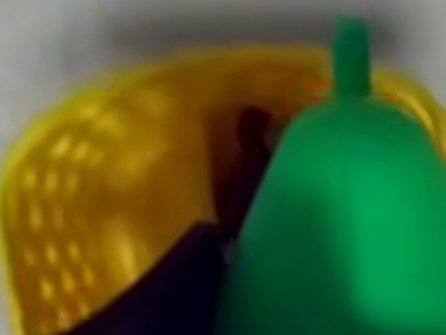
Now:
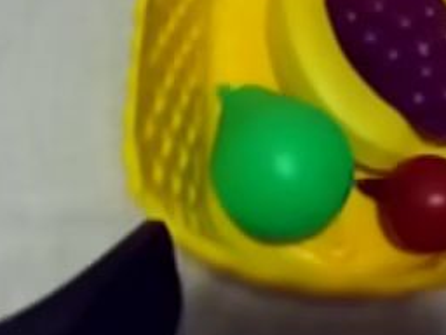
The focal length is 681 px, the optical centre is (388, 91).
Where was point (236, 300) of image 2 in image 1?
out of view
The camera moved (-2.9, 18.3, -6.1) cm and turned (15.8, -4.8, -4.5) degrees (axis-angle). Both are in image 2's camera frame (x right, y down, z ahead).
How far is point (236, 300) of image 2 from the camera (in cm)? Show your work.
Same point in image 1: out of view, so can't triangulate
Depth by eye ≈ 30.5 cm
